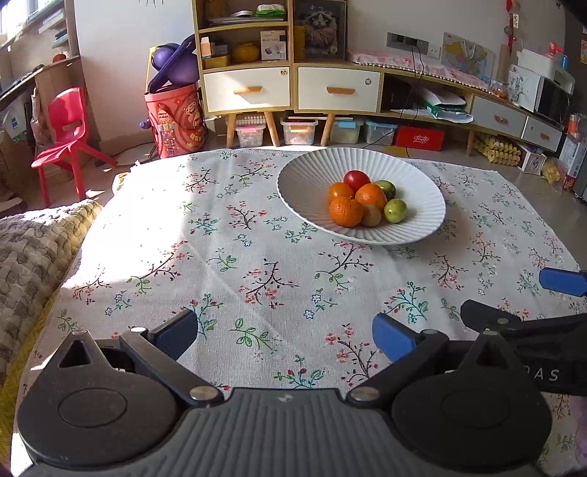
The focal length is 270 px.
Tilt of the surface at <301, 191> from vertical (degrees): 66
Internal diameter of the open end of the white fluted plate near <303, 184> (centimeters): 19.3
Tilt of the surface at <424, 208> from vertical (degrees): 59
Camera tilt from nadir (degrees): 47
